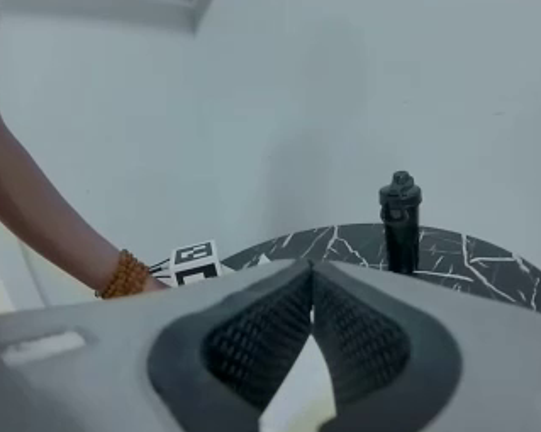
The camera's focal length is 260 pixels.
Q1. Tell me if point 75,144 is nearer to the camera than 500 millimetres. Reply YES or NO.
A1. NO

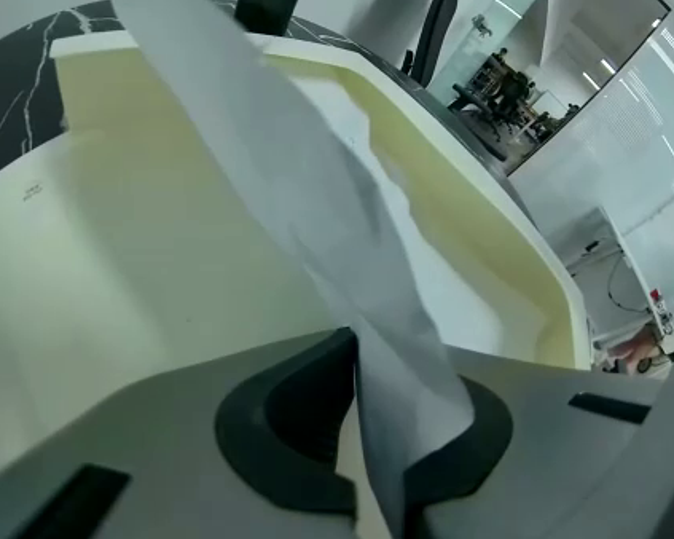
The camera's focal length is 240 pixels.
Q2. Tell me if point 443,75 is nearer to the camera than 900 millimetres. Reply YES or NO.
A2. NO

